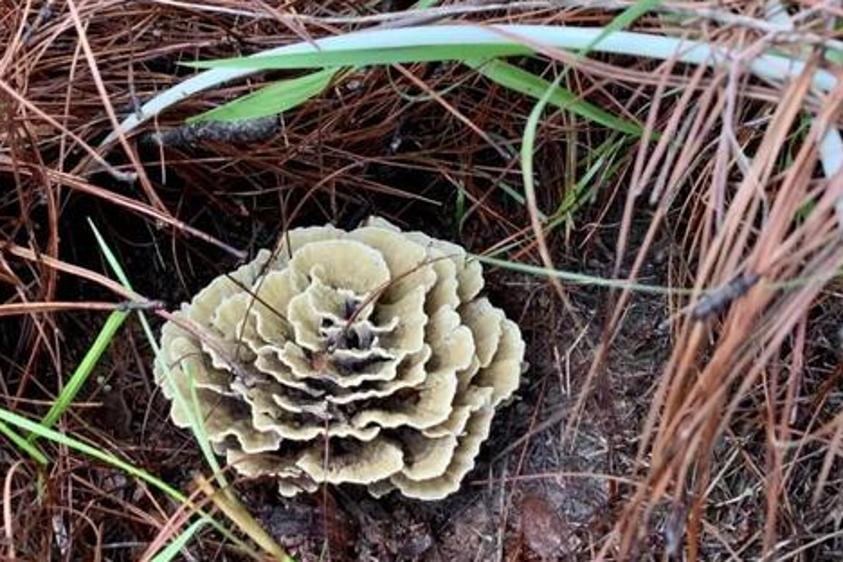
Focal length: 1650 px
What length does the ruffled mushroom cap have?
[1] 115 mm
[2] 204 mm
[1]
